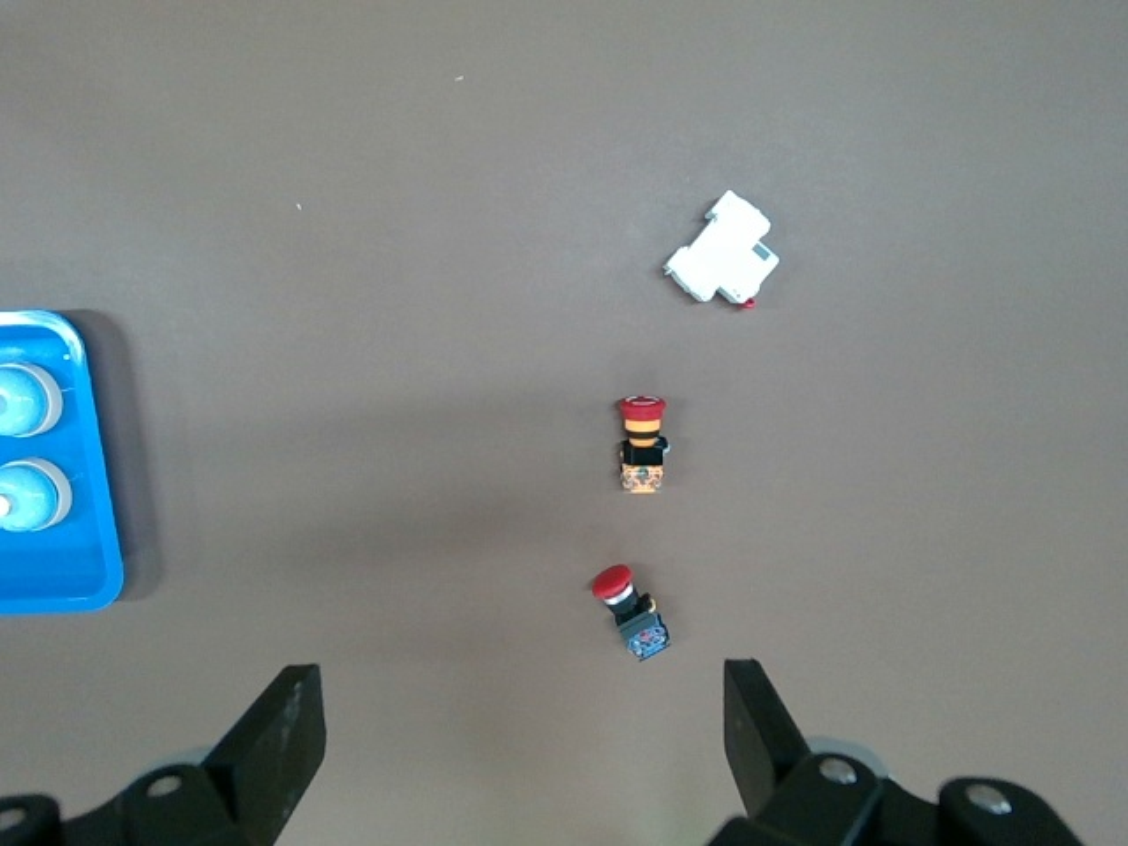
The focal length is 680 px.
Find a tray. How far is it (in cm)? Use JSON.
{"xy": [71, 591], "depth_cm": 60.5}
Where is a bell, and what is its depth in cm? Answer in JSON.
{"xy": [22, 402], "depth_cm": 56.1}
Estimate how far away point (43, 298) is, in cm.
58.1
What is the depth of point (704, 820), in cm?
65.1
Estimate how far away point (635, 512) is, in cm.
59.8
